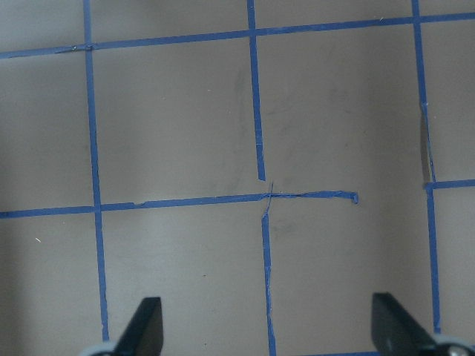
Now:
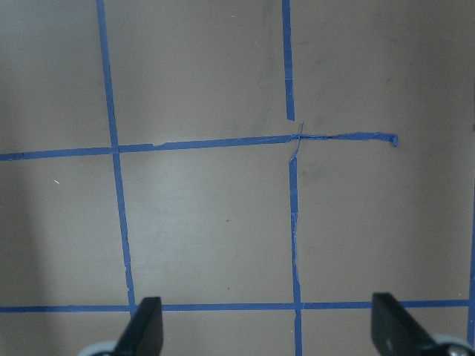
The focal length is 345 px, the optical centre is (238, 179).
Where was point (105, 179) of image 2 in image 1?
[86, 237]
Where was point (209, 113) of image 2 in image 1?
[187, 174]
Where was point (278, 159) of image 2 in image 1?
[251, 216]
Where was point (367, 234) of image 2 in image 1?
[336, 286]
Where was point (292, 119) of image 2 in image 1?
[263, 179]
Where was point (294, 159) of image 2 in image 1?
[266, 215]
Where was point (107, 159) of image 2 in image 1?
[89, 218]
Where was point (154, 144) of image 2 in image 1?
[135, 203]
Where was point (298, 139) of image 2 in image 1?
[269, 197]
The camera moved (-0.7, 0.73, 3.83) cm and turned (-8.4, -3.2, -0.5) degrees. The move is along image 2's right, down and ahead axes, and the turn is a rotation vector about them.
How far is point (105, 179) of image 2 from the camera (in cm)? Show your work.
Match in image 1: (86, 237)
Lens distortion: small
With the camera's turn undone = (86, 237) rotated by (8.4, 3.2, 0.5) degrees = (110, 184)
Parallax in x = 110 - 105 = 5 px, too small to triangulate
Depth ~ 49.9 cm
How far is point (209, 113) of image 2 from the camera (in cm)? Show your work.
Match in image 1: (187, 174)
Lens distortion: small
With the camera's turn undone = (187, 174) rotated by (8.4, 3.2, 0.5) degrees = (206, 123)
Parallax in y = 123 - 113 = 10 px
Pixels from centre = 123 - 179 = -56 px
Depth = (focal length * move down - pixels from centre * move ahead) / parallax = (345 * 0.73 - (-56) * 3.83) / 10 = (251.85 - (-214.48)) / 10 = 466.33 / 10 = 46.6 cm
